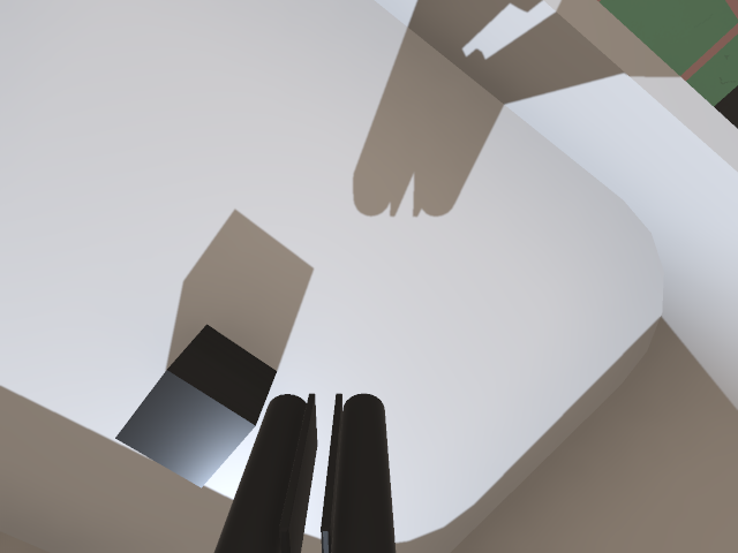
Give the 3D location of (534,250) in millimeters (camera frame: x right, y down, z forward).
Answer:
(54, -8, 131)

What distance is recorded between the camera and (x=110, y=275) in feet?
0.44

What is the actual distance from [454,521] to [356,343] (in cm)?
9.1

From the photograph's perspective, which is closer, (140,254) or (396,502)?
(140,254)

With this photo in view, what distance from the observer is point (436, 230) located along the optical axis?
129mm

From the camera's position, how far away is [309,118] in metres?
0.12

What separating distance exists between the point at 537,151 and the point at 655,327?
2.99 inches

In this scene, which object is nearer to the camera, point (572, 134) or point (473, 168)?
point (572, 134)

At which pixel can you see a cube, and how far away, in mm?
(201, 407), 115 mm

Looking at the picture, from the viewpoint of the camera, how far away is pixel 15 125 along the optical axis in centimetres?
11.9

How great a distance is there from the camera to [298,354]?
0.14 metres

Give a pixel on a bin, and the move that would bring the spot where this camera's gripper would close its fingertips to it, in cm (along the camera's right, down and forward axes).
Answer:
[373, 257], offset (1.2, -4.3, 2.8)

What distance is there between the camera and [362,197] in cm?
12.6

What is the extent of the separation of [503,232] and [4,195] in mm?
156

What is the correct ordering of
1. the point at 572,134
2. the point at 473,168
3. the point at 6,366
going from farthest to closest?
the point at 6,366 → the point at 473,168 → the point at 572,134

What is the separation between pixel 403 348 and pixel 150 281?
0.09 m

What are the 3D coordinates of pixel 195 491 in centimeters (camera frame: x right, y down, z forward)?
(-6.9, 8.6, 16.2)

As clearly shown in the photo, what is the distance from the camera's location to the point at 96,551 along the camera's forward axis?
0.17 m

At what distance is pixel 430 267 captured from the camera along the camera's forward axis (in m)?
0.13
